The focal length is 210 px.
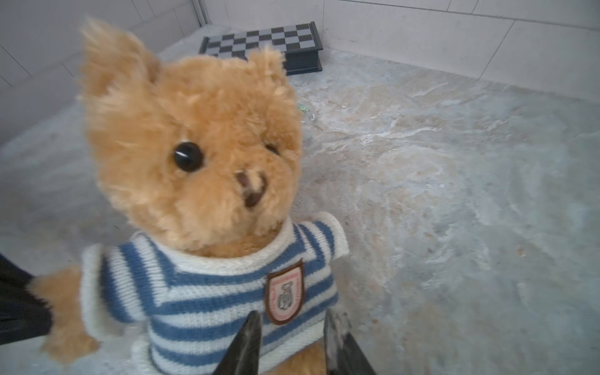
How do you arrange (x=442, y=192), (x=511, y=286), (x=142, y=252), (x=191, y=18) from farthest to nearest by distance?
(x=191, y=18), (x=442, y=192), (x=511, y=286), (x=142, y=252)

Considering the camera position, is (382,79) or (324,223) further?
(382,79)

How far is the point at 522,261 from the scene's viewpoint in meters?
0.212

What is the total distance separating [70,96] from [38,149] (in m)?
0.187

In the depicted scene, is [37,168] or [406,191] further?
[37,168]

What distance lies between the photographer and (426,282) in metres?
0.210

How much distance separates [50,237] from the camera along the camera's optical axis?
278 mm

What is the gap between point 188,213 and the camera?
0.108 metres

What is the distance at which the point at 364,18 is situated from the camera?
43.2 cm

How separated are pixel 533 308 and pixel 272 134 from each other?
0.273 metres

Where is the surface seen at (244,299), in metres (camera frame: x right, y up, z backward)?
(-0.027, -0.056, -0.130)

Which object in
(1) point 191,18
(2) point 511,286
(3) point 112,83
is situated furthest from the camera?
(1) point 191,18

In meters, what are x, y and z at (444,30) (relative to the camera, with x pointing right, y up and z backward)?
(0.281, 0.288, -0.380)

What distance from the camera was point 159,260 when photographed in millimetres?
126

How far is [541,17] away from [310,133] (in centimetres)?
37.5

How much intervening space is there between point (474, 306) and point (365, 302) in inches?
3.88

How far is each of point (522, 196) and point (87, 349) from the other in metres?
0.422

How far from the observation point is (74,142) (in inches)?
14.99

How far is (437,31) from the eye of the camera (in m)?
0.386

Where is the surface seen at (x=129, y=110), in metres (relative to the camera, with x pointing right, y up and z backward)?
(-0.078, 0.042, -0.104)

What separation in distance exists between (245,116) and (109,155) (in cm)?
7.0

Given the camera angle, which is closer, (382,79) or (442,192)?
(442,192)

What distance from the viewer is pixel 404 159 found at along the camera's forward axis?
292 millimetres
